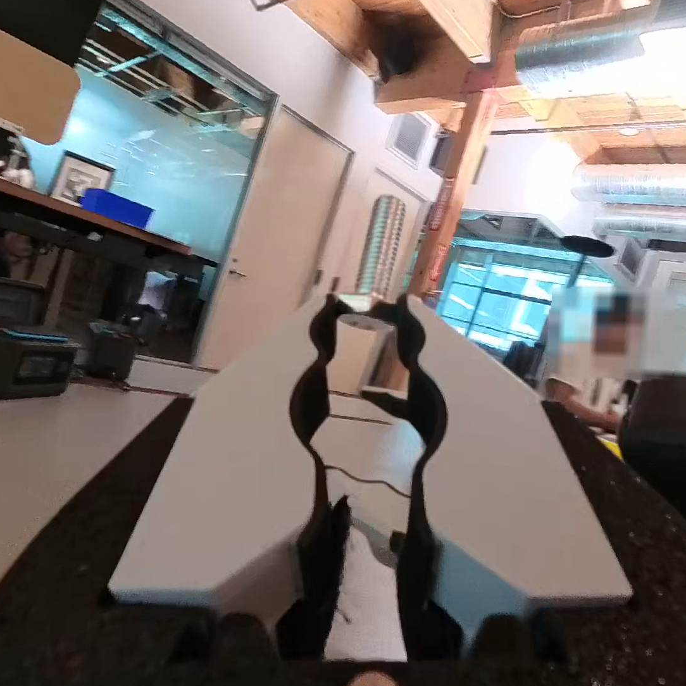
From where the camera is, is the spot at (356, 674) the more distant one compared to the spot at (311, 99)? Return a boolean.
false
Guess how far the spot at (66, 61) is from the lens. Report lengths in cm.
The spot at (66, 61) sits about 151cm away.
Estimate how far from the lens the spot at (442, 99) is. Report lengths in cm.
Depth: 441cm.
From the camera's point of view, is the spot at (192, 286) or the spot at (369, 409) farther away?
The more distant is the spot at (192, 286).
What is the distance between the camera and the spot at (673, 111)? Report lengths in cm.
Roughly 436cm.
